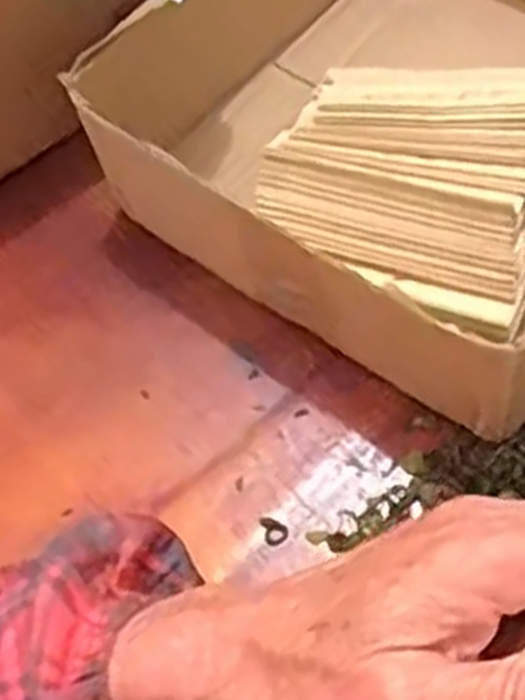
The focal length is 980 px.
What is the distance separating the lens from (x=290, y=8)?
47.4 centimetres

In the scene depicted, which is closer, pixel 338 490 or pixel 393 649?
pixel 393 649

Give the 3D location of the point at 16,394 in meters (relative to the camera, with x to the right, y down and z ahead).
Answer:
(-0.104, 0.019, 0.433)

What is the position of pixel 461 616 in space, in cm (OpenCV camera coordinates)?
(5.5, 7.4, 26.8)

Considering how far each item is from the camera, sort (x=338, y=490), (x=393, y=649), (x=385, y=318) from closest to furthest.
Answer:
(x=393, y=649)
(x=385, y=318)
(x=338, y=490)

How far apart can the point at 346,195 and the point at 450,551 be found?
0.181 m

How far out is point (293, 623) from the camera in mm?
290

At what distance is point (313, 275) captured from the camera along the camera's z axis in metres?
0.365

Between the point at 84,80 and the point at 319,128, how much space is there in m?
0.100

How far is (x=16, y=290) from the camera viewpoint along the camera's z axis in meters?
0.459

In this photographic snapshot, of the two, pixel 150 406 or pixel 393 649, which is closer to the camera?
pixel 393 649

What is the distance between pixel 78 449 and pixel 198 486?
0.177ft

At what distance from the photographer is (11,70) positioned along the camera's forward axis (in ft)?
1.445

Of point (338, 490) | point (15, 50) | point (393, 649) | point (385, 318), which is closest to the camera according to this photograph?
point (393, 649)

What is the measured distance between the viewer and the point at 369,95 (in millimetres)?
438

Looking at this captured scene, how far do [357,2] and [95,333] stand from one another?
0.215m

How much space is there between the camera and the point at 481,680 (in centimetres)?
25.6

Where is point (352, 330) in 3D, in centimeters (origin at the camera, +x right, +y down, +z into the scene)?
(3.5, -0.7, 37.7)

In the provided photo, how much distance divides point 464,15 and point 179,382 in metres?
0.233

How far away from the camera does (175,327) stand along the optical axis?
17.03 inches

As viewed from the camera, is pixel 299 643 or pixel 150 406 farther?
pixel 150 406

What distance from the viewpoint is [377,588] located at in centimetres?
27.8

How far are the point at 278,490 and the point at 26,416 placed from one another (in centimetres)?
11.3
